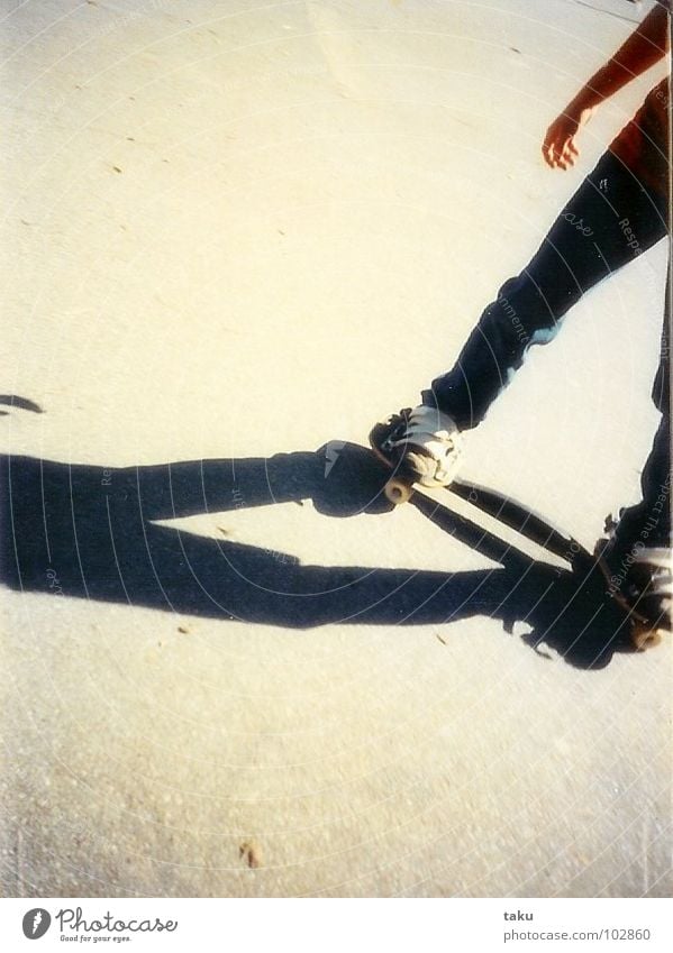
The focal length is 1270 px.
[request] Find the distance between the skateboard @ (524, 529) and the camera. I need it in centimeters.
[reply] 275.7
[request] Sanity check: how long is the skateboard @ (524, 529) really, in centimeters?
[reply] 75.1
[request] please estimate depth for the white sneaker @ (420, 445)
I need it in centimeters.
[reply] 273.8
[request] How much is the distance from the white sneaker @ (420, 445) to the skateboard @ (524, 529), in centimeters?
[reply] 29.1
